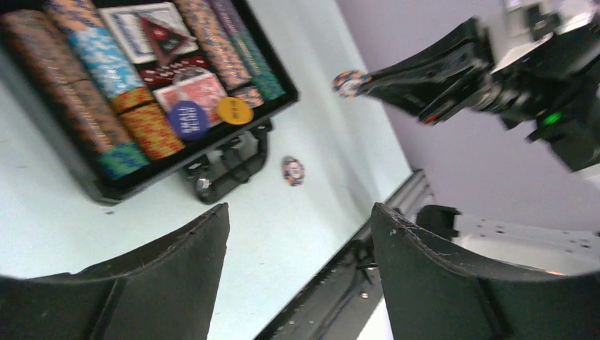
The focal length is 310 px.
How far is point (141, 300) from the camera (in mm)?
69

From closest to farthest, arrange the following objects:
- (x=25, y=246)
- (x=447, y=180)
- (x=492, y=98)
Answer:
(x=25, y=246), (x=492, y=98), (x=447, y=180)

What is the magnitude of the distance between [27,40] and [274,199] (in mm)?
321

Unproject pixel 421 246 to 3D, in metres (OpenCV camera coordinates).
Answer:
(0.035, 0.022, 0.090)

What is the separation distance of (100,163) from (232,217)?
170mm

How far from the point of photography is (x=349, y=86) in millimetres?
341

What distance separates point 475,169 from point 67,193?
816mm

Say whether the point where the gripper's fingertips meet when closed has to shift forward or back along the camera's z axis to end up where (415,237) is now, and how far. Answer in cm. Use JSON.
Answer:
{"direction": "back", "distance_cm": 5.2}

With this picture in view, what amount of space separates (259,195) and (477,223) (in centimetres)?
37.2

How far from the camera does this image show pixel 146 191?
1.108 ft

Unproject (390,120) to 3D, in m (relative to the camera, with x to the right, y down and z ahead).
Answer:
(0.235, -0.133, 0.814)

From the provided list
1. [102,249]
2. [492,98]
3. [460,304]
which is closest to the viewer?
[460,304]

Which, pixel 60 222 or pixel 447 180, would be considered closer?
pixel 60 222

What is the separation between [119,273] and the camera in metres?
0.067

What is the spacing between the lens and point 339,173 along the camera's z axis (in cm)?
59.2

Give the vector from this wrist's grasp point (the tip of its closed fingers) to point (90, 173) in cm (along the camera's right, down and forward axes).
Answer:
(-18.3, -1.7, 11.4)

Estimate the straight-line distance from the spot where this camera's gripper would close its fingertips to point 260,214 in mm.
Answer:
297

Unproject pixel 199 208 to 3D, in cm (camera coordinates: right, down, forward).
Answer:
(-12.7, 4.7, 37.6)

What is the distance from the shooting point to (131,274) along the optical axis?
0.066m

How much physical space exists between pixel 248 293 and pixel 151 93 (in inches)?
10.70

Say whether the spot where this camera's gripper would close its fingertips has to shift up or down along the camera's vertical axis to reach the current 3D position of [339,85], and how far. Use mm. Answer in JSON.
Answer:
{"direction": "up", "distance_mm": 114}

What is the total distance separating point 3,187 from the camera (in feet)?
0.850

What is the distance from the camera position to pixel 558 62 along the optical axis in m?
0.290

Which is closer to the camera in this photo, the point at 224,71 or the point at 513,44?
the point at 513,44

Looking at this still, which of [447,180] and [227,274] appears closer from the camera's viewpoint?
[227,274]

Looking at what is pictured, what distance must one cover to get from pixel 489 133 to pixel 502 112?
436 mm

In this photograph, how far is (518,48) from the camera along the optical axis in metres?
0.262
